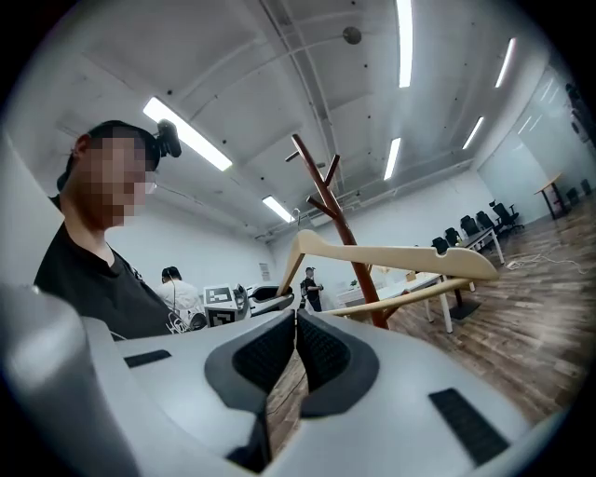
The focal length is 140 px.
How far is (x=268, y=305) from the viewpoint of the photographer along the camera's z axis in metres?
0.282

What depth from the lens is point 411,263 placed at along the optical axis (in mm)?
107

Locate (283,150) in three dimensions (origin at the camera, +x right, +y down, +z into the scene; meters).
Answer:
(-0.251, -1.626, 2.317)

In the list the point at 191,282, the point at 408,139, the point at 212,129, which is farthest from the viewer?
the point at 408,139

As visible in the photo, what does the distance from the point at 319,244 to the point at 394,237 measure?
4314mm

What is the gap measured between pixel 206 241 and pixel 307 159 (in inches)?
112.51

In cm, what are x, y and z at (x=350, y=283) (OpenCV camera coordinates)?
(138.6, 115.2, 345.2)

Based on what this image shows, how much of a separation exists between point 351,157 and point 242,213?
305.0cm

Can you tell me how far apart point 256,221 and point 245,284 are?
173.9 cm

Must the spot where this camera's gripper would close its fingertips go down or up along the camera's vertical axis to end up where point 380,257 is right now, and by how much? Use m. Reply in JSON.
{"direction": "up", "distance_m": 0.034}

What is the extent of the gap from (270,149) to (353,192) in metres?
2.274

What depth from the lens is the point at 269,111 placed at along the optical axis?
1.613 meters

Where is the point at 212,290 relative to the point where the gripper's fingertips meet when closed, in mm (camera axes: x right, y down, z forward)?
(-174, 56, 160)

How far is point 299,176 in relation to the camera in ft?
9.928

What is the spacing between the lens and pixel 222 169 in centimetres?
160.6

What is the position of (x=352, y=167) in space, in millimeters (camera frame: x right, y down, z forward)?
(1475, -1936, 3393)

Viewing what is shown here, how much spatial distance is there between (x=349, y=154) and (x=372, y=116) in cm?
98.5

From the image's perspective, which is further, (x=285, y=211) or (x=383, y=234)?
(x=383, y=234)

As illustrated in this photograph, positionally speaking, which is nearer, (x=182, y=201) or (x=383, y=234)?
(x=182, y=201)

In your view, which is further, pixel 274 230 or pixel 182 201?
pixel 274 230

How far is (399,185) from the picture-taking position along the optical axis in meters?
3.451

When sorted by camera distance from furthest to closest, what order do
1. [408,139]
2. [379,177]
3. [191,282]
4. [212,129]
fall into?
[379,177], [408,139], [191,282], [212,129]

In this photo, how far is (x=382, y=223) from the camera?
12.326ft

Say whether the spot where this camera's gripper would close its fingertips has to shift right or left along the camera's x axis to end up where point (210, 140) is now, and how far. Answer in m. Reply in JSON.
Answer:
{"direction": "left", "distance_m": 1.282}

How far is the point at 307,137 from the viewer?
86.32 inches

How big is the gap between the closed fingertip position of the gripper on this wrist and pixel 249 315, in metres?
0.200

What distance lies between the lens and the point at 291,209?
13.300 ft
